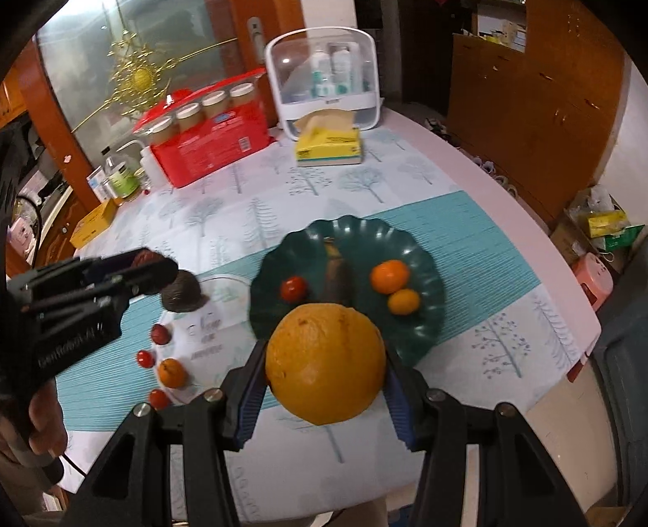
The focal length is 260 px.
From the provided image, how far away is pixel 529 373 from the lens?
213 millimetres

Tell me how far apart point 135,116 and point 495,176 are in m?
2.116

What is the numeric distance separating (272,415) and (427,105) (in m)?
3.400

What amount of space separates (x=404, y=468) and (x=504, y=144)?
2.021 meters

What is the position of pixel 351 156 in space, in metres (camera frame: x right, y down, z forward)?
(0.054, -0.217, 0.478)

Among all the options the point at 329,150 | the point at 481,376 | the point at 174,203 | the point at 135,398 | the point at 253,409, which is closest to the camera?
the point at 253,409

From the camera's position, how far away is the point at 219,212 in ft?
1.508

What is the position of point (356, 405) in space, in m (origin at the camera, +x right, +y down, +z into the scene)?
(0.012, 0.054, 0.085)

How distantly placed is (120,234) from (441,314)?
715mm

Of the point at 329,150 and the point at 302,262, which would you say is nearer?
the point at 302,262

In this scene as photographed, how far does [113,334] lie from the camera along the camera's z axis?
0.240ft

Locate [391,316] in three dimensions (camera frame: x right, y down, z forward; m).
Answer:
(0.079, 0.061, 0.284)

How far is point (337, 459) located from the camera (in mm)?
202

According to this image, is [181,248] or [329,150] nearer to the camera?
[181,248]

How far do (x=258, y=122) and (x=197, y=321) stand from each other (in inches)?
18.79

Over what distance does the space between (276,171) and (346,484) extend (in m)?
0.554

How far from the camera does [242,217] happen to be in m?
0.438

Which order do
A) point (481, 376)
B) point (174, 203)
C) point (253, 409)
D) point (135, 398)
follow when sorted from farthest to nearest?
point (174, 203) → point (135, 398) → point (481, 376) → point (253, 409)

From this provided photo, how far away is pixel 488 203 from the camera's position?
1.277ft

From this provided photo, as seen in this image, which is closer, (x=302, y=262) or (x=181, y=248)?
(x=302, y=262)

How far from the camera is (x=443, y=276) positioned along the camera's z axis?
0.315m

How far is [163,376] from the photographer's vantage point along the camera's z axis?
0.801 ft

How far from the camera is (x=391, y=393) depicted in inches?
3.44
